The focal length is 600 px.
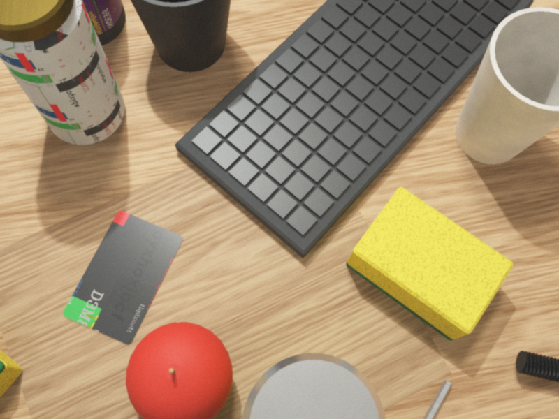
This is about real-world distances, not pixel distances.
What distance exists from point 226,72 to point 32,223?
0.192 meters

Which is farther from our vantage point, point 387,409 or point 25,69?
point 387,409

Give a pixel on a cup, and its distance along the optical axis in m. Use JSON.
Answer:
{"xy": [530, 72], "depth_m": 0.443}

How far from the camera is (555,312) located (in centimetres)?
43.6

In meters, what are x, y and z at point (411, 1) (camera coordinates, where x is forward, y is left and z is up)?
(0.502, -0.110, 0.173)

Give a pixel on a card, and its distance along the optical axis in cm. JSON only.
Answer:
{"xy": [123, 277], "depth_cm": 43.3}

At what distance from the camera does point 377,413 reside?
0.998 feet

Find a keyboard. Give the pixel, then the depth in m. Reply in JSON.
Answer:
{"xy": [338, 106], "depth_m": 0.467}

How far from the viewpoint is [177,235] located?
0.445 m

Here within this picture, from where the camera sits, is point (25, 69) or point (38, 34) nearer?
point (38, 34)

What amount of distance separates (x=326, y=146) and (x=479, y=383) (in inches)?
7.94

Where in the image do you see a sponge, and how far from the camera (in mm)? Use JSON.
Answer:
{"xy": [429, 265], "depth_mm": 403}

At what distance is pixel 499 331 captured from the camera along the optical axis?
16.95 inches

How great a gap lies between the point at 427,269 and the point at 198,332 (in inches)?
6.16

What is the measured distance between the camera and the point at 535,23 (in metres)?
0.403

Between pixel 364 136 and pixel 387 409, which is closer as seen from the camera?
pixel 387 409

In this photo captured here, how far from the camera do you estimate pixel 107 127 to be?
0.453 metres

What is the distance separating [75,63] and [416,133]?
0.261 metres

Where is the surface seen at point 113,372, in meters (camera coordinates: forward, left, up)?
(0.412, 0.114, -0.112)

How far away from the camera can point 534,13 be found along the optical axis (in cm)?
39.4

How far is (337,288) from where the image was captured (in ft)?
1.432
